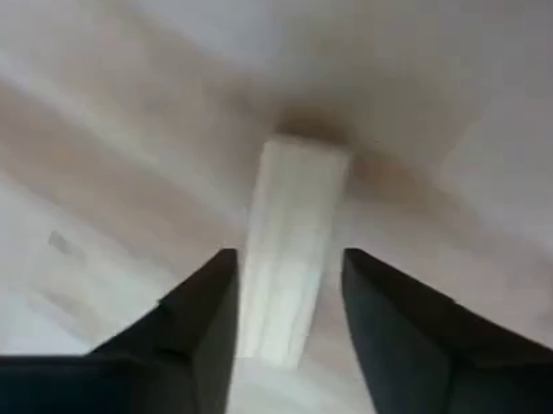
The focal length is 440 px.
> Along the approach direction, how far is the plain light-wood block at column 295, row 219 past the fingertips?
The fingertips would draw level with the plain light-wood block at column 295, row 219 after a forward move of 22 millimetres.
